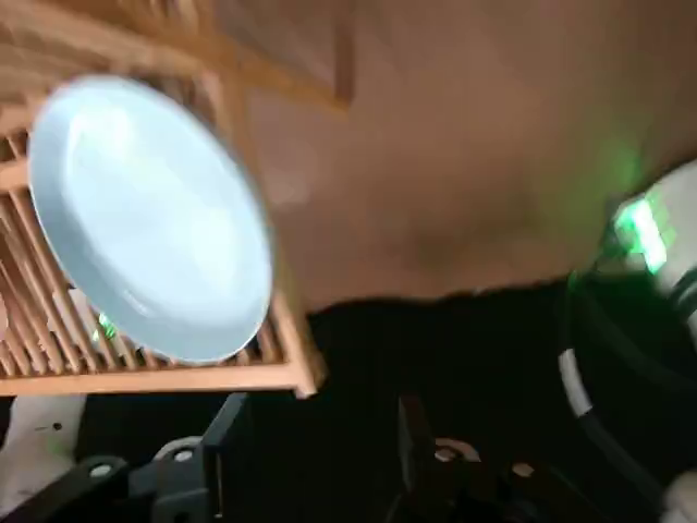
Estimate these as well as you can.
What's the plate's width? 174 mm
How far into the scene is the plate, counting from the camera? 268 mm
